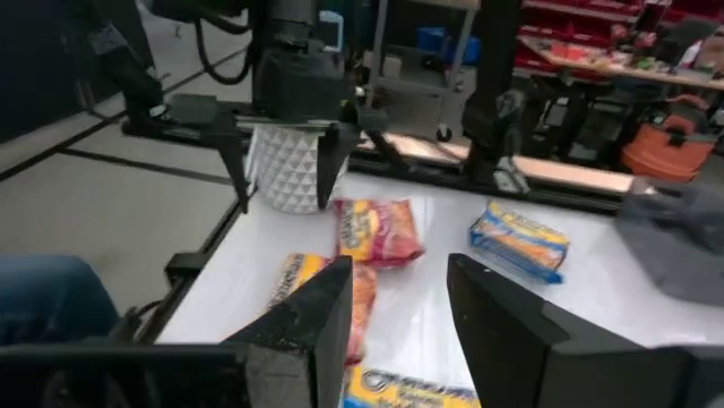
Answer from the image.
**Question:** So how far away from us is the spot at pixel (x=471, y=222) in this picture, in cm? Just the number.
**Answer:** 56.5

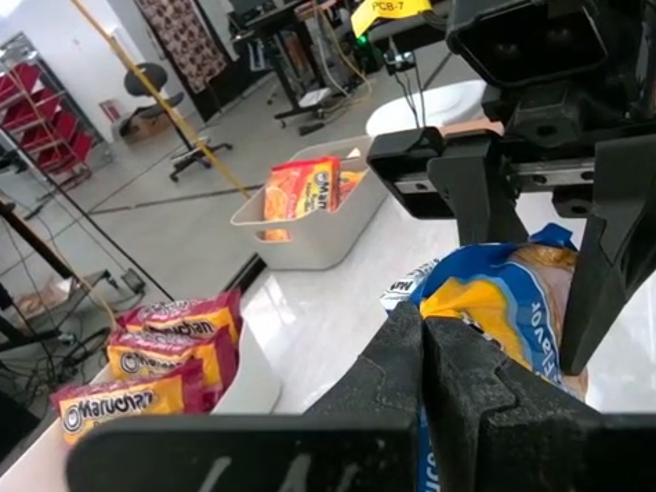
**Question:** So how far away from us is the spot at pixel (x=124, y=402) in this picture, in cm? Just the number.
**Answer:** 34.5

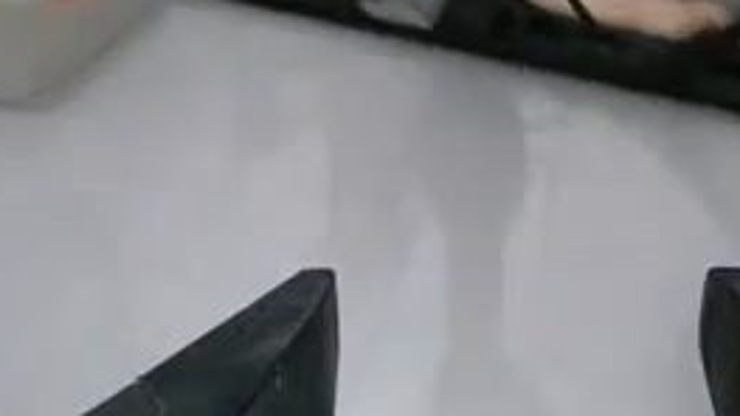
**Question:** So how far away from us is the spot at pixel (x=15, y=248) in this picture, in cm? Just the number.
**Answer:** 48.8

